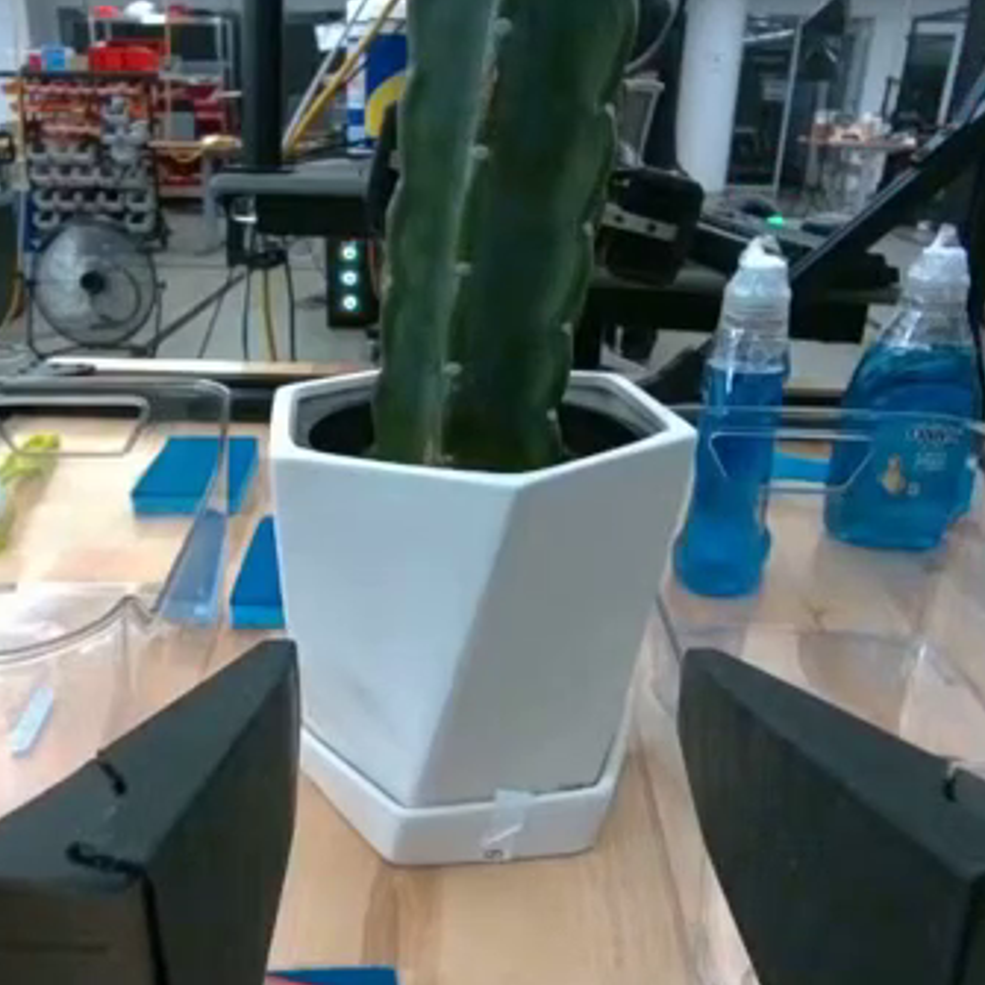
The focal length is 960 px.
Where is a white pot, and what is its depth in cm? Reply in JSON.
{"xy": [468, 574], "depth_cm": 27.4}
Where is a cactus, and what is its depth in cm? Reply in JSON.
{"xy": [518, 42], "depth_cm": 23.9}
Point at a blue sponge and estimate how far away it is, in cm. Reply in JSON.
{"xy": [166, 495], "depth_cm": 58.1}
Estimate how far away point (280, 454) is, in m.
0.29
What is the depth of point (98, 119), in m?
3.53
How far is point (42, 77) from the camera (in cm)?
346.0
